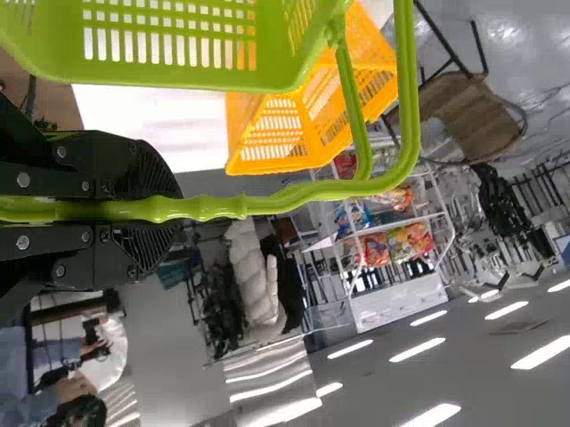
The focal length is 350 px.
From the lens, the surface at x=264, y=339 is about 12.2 ft away.
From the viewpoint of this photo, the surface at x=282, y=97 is 2.8 ft away.
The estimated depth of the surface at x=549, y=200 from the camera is 22.5 ft.
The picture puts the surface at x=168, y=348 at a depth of 15.9 ft.
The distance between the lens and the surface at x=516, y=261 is 13.0 ft.
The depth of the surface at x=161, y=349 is 15.8 ft.
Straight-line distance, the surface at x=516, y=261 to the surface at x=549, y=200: 13.0 ft.
